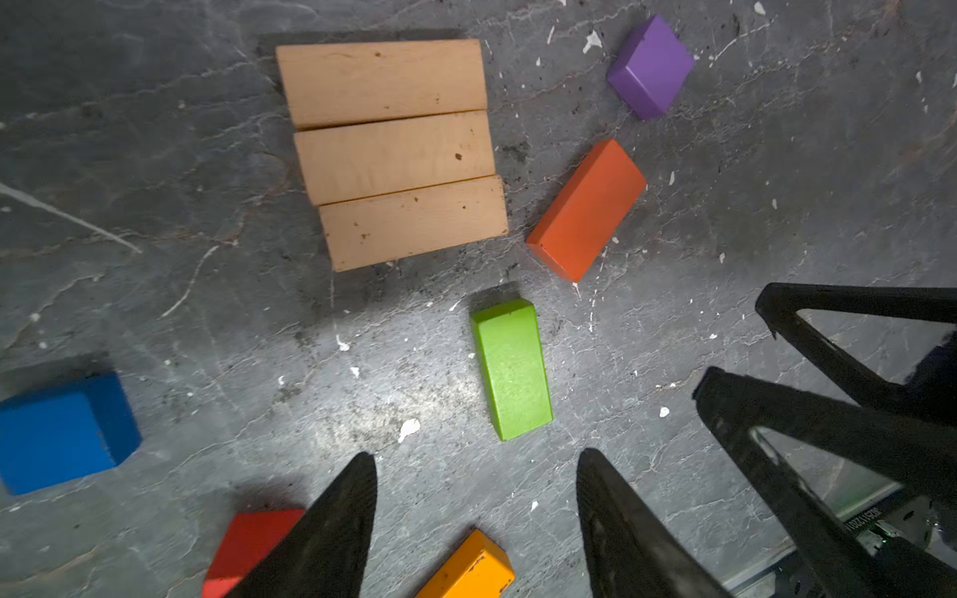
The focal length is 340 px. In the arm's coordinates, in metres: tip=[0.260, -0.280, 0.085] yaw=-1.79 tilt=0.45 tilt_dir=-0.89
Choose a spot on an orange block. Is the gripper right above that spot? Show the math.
Orange block: at (593, 204)
Spot straight below the gripper: (432, 375)
Gap right in the image ≈ 0.076 m
Gap up in the image ≈ 0.077 m
Image right, in the arm's axes = (cos(yaw), sin(yaw)) = (cos(-1.79), sin(-1.79)) = (-0.217, -0.976)
Image up, in the arm's axes = (-sin(yaw), cos(yaw)) = (0.976, -0.217)
Move = gap right × image right + gap up × image up = 0.076 × (-0.217, -0.976) + 0.077 × (0.976, -0.217) = (0.059, -0.091) m
Goal = tip + move = (0.260, -0.280) + (0.059, -0.091) = (0.319, -0.371) m
Length of the move = √(0.059² + (-0.091)²) = 0.108 m
Lined up (within 0.02 m)? 0.108 ≥ 0.02, so no
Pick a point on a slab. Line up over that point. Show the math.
Slab: at (364, 160)
Spot straight below the gripper: (432, 375)
Gap right in the image ≈ -0.027 m
Gap up in the image ≈ 0.090 m
Image right, in the arm's axes = (cos(yaw), sin(yaw)) = (cos(-1.79), sin(-1.79)) = (-0.217, -0.976)
Image up, in the arm's axes = (-sin(yaw), cos(yaw)) = (0.976, -0.217)
Move = gap right × image right + gap up × image up = -0.027 × (-0.217, -0.976) + 0.090 × (0.976, -0.217) = (0.094, 0.007) m
Goal = tip + move = (0.260, -0.280) + (0.094, 0.007) = (0.354, -0.273) m
Length of the move = √(0.094² + 0.007²) = 0.094 m
Lined up before the move (within 0.02 m)? 0.094 ≥ 0.02, so no
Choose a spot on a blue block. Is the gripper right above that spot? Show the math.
Blue block: at (84, 447)
Spot straight below the gripper: (432, 375)
Gap right in the image ≈ -0.123 m
Gap up in the image ≈ -0.005 m
Image right, in the arm's axes = (cos(yaw), sin(yaw)) = (cos(-1.79), sin(-1.79)) = (-0.217, -0.976)
Image up, in the arm's axes = (-sin(yaw), cos(yaw)) = (0.976, -0.217)
Move = gap right × image right + gap up × image up = -0.123 × (-0.217, -0.976) + (-0.005) × (0.976, -0.217) = (0.022, 0.121) m
Goal = tip + move = (0.260, -0.280) + (0.022, 0.121) = (0.282, -0.159) m
Length of the move = √(0.022² + 0.121²) = 0.123 m
Lined up (within 0.02 m)? 0.123 ≥ 0.02, so no
